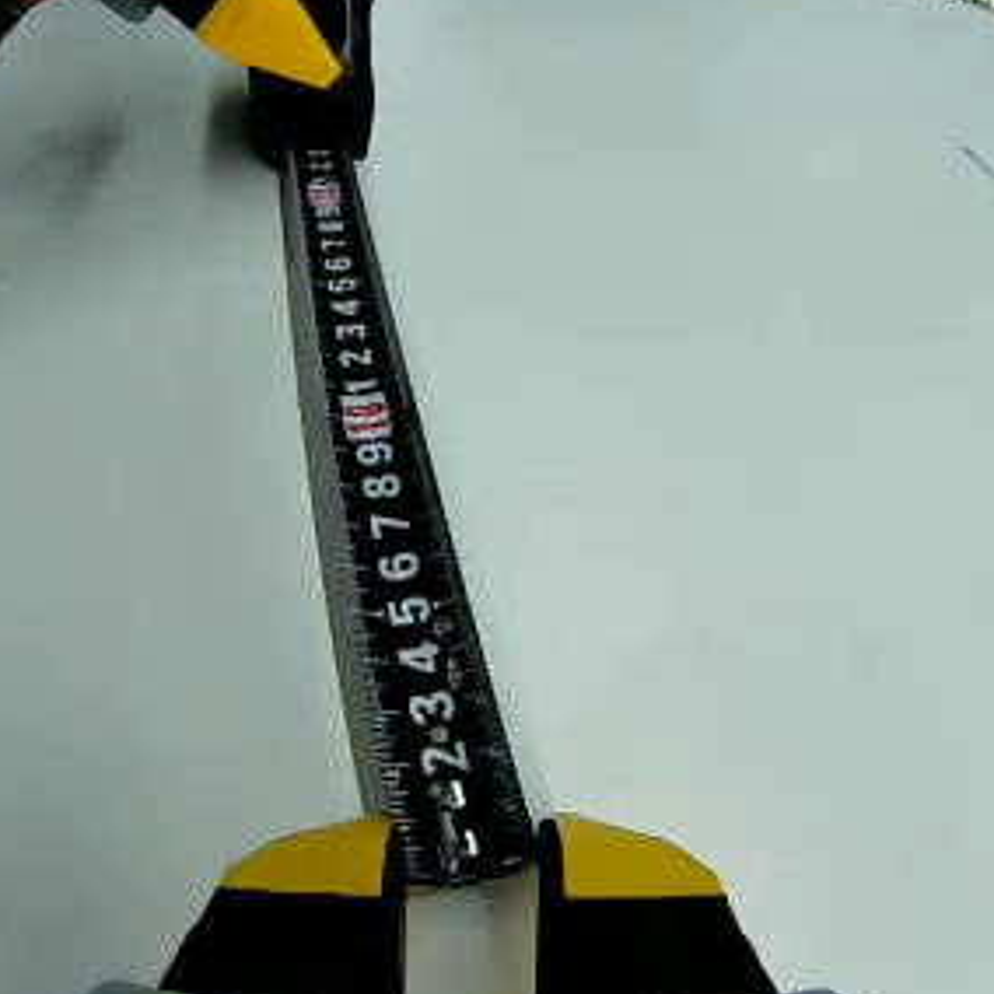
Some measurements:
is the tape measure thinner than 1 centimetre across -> no
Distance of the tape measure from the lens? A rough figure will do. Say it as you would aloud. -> thirteen centimetres
